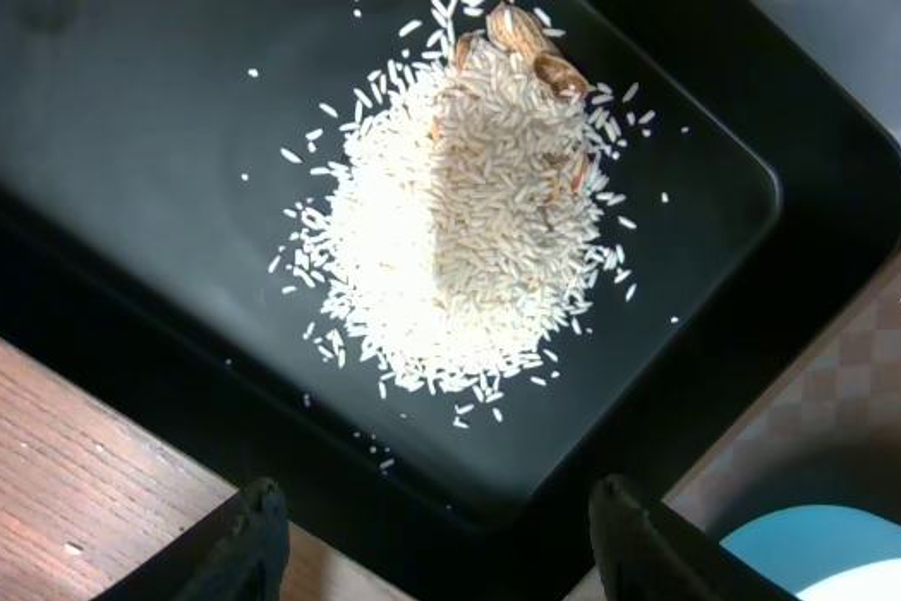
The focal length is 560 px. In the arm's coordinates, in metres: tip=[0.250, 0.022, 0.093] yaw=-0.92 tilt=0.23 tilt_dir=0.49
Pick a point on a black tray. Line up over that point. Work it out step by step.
Black tray: at (90, 121)
Going straight down, the gripper lands at: (421, 342)
Error right in the image ≈ -0.106 m
Error up in the image ≈ 0.073 m
Image right, in the arm's axes = (cos(yaw), sin(yaw)) = (cos(-0.92), sin(-0.92)) = (0.606, -0.796)
Image up, in the arm's axes = (-sin(yaw), cos(yaw)) = (0.796, 0.606)
Move = error right × image right + error up × image up = -0.106 × (0.606, -0.796) + 0.073 × (0.796, 0.606) = (-0.006, 0.129) m
New position = tip + move = (0.250, 0.022) + (-0.006, 0.129) = (0.244, 0.151) m
Distance to move = √((-0.006)² + 0.129²) = 0.129 m
Lined up to begin with (within 0.02 m)? 0.129 ≥ 0.02, so no
